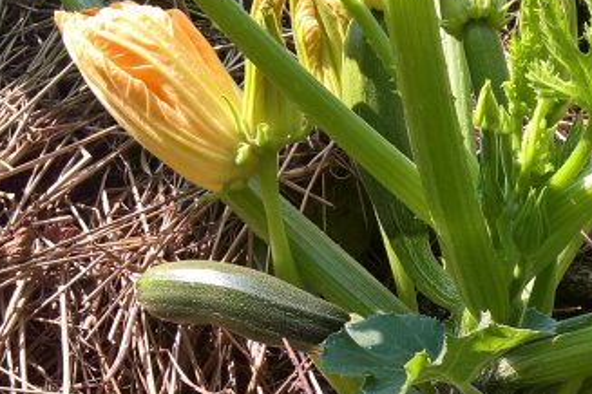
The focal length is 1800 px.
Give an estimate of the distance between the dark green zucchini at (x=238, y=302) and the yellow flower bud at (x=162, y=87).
0.105 m

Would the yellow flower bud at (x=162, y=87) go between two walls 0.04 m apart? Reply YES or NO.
NO

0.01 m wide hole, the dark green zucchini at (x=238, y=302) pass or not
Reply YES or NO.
NO

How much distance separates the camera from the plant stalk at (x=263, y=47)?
0.789 m

